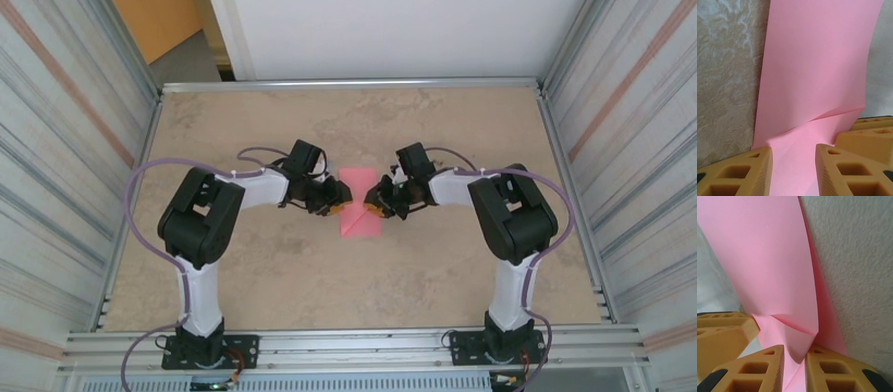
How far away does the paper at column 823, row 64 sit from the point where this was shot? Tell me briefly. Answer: Its depth is about 100 millimeters.
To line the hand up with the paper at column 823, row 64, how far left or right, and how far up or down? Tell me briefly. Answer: 18 millimeters to the right and 41 millimeters up, then it's aligned.
